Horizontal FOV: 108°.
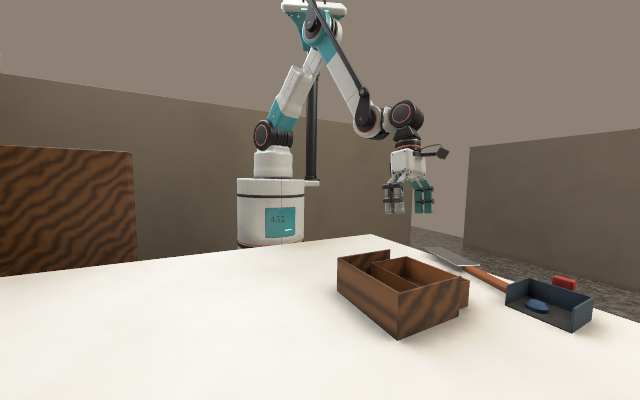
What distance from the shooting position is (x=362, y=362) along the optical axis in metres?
0.331

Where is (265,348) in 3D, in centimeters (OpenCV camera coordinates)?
(-8.2, 22.4, 35.6)

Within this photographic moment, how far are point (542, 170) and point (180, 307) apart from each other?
3.589 metres

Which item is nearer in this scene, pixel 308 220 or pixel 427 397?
pixel 427 397

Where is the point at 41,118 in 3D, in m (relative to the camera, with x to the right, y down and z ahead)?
(-1.424, -0.417, 1.205)

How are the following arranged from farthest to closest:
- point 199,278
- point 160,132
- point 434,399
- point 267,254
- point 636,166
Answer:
1. point 636,166
2. point 160,132
3. point 267,254
4. point 199,278
5. point 434,399

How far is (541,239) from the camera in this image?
2.684 metres

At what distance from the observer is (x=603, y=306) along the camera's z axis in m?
1.854

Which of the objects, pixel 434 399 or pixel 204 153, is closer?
pixel 434 399

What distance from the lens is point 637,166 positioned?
2.083 m

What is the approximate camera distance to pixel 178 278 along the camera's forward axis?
1.953 ft

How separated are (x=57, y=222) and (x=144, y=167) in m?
0.756

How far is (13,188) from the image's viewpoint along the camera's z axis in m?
0.696

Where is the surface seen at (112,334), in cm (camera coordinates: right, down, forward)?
(-33.6, 21.8, 38.2)

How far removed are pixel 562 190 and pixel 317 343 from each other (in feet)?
11.106

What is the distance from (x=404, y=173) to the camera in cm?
57.3

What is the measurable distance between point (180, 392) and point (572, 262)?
3.581 metres

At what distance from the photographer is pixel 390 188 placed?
56.5 cm

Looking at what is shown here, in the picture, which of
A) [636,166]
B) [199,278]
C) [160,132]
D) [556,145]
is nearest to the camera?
[199,278]

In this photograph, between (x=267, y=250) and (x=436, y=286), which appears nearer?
(x=436, y=286)

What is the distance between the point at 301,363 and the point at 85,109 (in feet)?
5.648

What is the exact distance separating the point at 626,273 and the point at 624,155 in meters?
1.077

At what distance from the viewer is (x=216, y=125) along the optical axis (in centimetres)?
157.2
